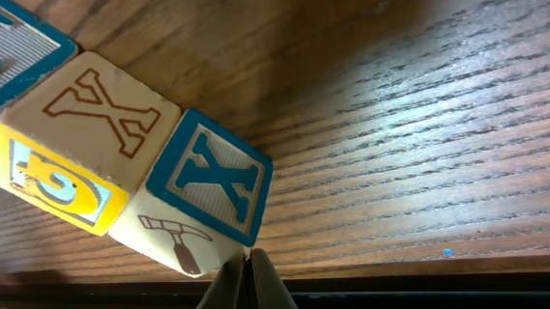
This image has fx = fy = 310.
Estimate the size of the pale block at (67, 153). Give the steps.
True span ≈ 4.0 cm
Opposite edges: (37, 205), (118, 69)
Apparent span = √((118 - 37)² + (205 - 69)²) = 158 px
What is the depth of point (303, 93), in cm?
7.5
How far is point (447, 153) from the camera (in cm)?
7.7
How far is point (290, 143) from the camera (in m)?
0.087
